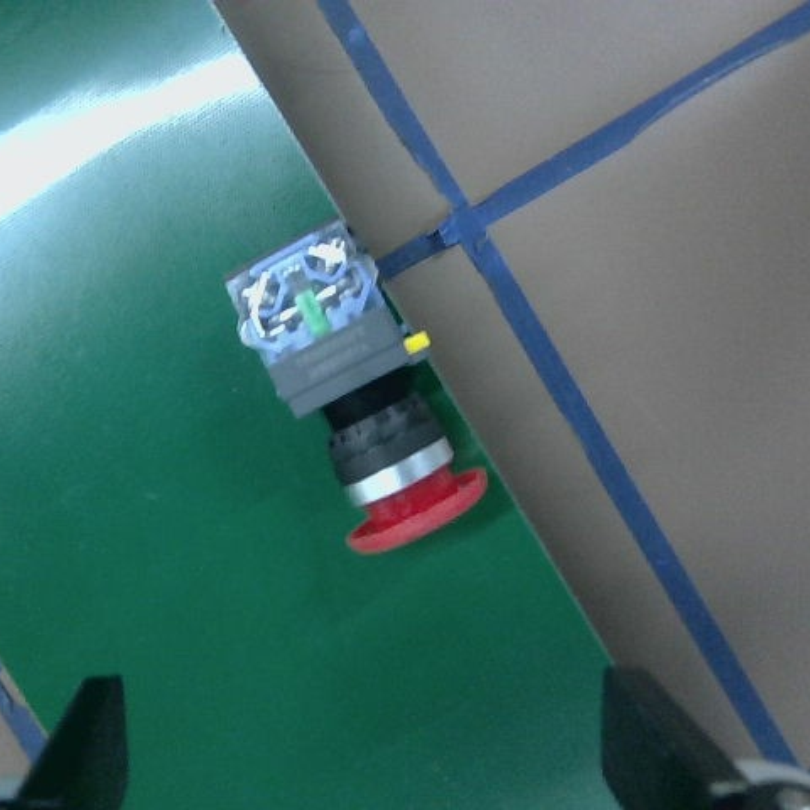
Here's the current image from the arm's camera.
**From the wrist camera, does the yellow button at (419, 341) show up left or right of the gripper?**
Right

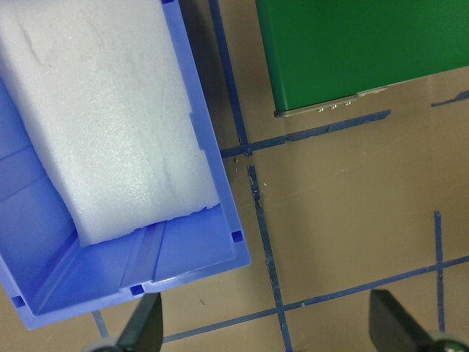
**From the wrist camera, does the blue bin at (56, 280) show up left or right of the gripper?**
Left

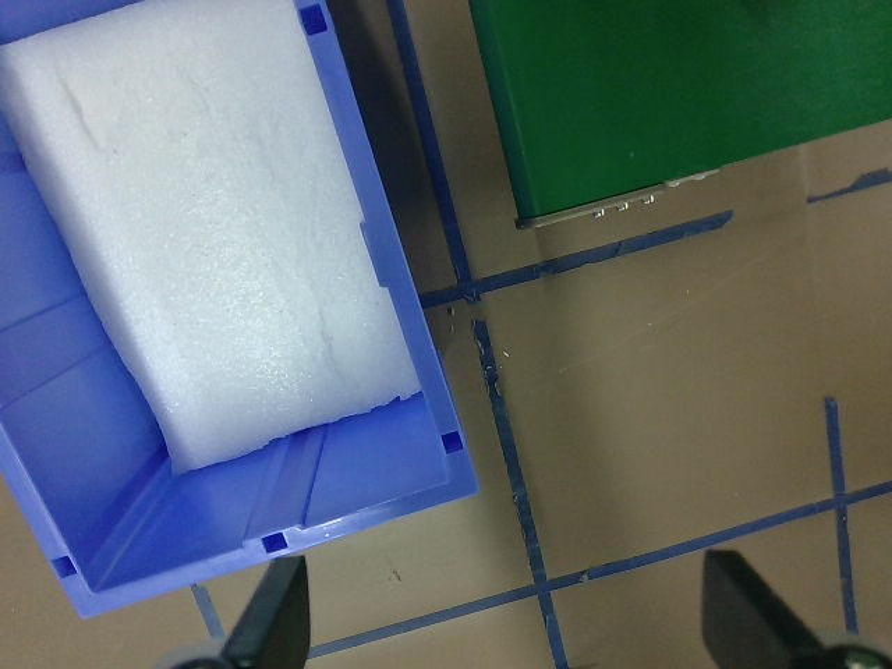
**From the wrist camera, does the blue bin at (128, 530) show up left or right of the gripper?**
Left

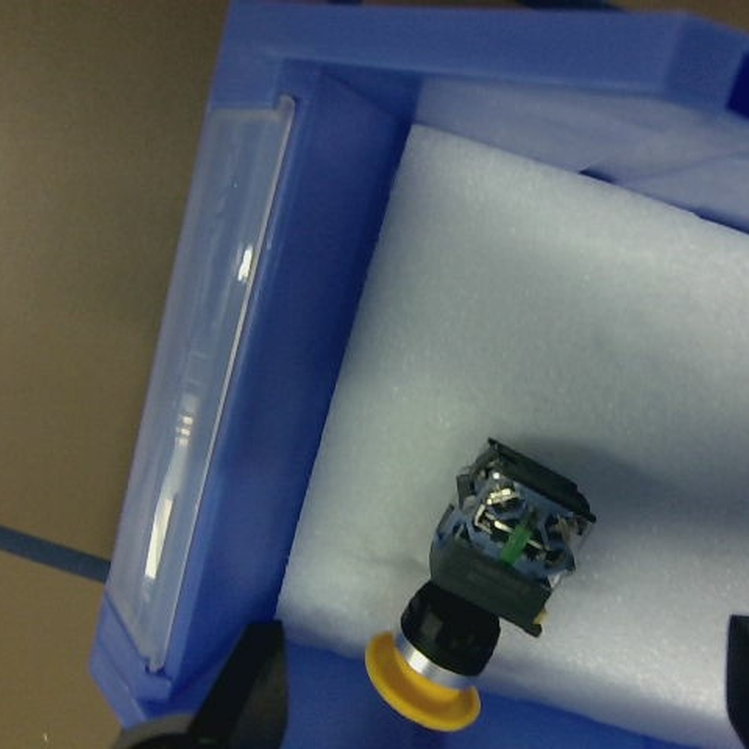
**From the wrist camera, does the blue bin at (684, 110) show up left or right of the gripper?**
Right

